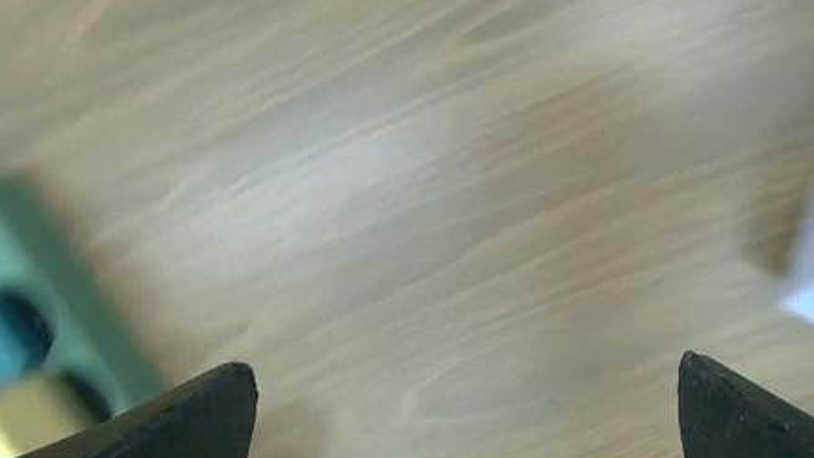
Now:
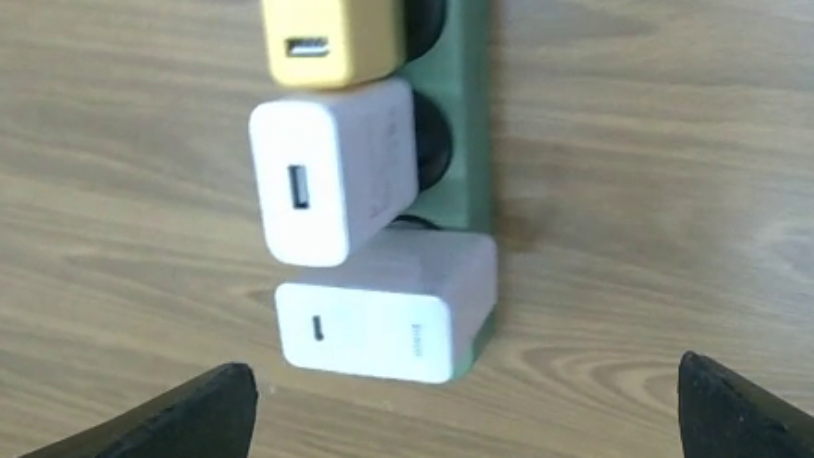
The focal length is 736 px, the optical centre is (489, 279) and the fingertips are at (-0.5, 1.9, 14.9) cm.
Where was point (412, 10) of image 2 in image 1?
[87, 406]
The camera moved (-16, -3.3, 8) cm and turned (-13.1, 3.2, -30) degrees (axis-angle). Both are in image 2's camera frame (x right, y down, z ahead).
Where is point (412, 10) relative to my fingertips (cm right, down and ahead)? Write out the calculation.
Match in image 1: (87, 406)
Lens distortion: small
Without the rotation = (87, 406) rotated by (13.1, -3.2, 30) degrees = (59, 5)
Shift in x = 59 - 412 = -353 px
Pixels from centre = 59 - 489 = -430 px
Depth = (focal length * move right - pixels from centre * move ahead) / shift = (736 * (-16) - (-430) * 8) / (-353) = (-11776 - (-3440)) / (-353) = -8336 / (-353) = 23.6 cm
Right of the camera = (x - centre x) * depth / focal length = (412 - 489) * 23.6 / 736 = -2.5 cm
Down from the camera = (y - centre y) * depth / focal length = (10 - 279) * 23.6 / 736 = -8.6 cm
From the fingertips = (right, down, depth) - fingertips = (-2.5, -8.6, 23.6) - (-0.5, 1.9, 14.9) = (-2.0, -10.5, 8.7) cm
Between the fingers? no
